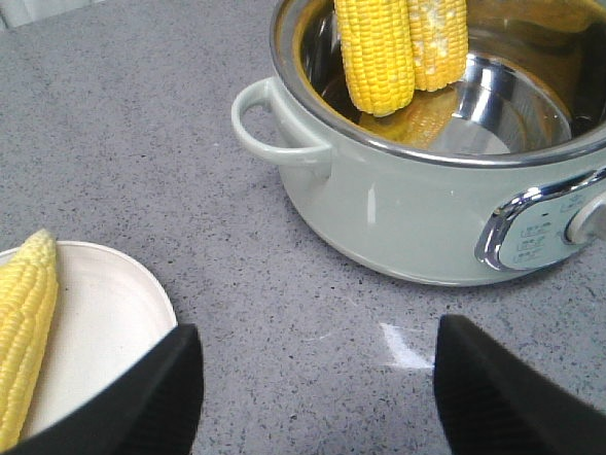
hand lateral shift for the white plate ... 133mm to the left
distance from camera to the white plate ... 346mm
